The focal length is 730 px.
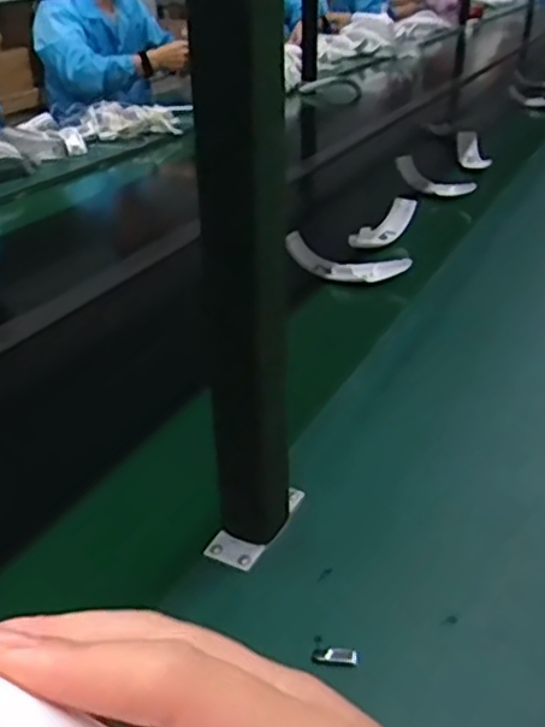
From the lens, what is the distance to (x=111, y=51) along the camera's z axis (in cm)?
218.2

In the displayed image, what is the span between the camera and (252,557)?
22.64 inches

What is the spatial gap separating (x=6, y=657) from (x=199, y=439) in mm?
414

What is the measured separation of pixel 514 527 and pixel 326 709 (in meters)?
0.505

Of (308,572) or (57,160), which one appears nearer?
(308,572)

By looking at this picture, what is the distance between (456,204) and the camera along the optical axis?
1.417m

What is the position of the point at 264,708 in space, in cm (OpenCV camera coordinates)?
(-0.2, 7.7, 16.7)

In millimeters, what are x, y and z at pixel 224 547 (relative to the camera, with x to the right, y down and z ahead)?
(-38, 145, 586)

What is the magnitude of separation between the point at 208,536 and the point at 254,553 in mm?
39

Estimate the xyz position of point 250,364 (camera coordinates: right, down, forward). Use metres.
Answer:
(-0.015, 0.000, 0.513)

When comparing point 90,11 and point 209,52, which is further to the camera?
point 90,11

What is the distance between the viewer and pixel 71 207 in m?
2.328

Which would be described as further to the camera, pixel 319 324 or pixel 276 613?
pixel 319 324

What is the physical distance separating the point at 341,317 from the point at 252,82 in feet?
2.315

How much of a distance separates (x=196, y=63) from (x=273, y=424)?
0.863 feet

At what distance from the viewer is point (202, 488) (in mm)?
581

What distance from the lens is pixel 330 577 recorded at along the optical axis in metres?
0.566

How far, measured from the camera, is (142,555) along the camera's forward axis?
592mm

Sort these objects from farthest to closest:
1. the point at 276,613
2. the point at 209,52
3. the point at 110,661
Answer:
the point at 276,613
the point at 209,52
the point at 110,661

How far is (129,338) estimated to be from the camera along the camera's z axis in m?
0.551

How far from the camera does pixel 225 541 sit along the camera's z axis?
0.592 meters

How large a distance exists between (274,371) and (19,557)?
269mm

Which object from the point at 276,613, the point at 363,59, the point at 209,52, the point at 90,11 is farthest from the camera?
the point at 363,59
